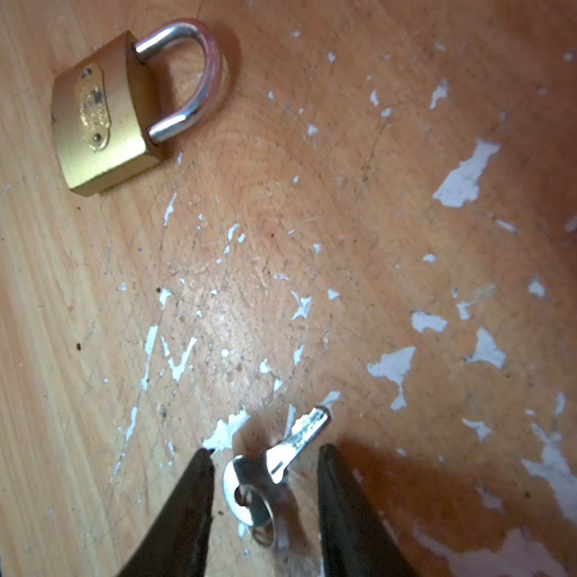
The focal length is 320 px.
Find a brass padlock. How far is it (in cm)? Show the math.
Pixel: (105, 97)
Edges: (55, 140), (220, 59)
Size in pixels = √((220 - 55)² + (140 - 59)²) = 184 px
Actual size ≈ 7.1 cm
Depth = focal length × actual size / size in pixels = 320 × 7.1 / 184 = 12.3 cm
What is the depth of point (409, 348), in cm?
9.3
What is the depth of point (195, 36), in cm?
11.6
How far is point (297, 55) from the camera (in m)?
0.112
